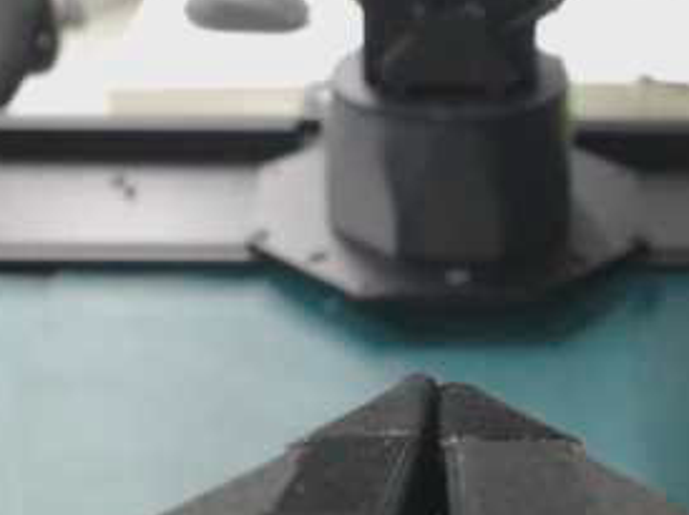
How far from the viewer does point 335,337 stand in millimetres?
657

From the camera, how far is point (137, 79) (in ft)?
3.696

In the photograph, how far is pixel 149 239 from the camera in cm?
73.0

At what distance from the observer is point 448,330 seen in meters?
0.655

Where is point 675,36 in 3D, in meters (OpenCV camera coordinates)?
(0.240, -0.161, 1.185)

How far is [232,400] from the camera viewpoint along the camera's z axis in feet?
2.035

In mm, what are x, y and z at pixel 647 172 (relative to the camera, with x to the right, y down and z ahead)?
(144, -41, 775)

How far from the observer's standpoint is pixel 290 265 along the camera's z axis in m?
0.677

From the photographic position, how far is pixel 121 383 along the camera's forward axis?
63.2 centimetres

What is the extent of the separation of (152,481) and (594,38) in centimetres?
68.8

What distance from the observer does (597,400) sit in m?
0.608

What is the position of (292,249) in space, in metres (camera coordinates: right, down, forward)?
(-0.021, -0.003, 0.678)

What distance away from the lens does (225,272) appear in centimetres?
70.3
